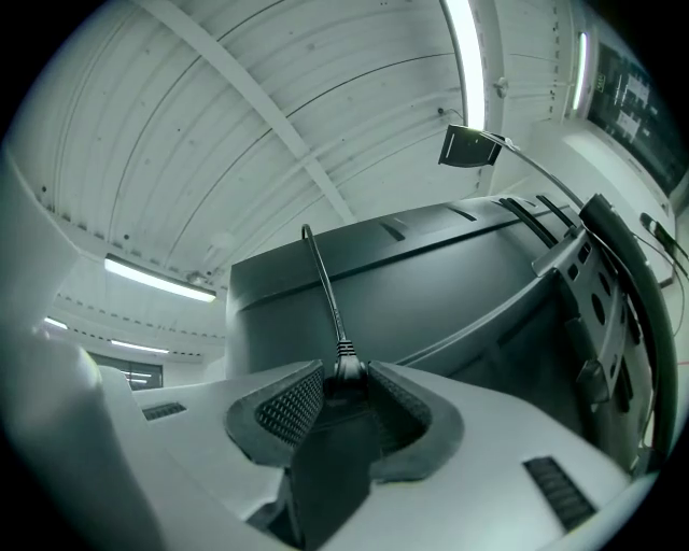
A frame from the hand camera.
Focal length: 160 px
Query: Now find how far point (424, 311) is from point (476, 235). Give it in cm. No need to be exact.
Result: 17
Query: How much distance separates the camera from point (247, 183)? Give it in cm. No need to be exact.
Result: 109
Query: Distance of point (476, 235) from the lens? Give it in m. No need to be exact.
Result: 0.21
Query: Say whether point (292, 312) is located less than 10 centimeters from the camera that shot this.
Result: no
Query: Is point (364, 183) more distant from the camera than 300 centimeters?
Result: no
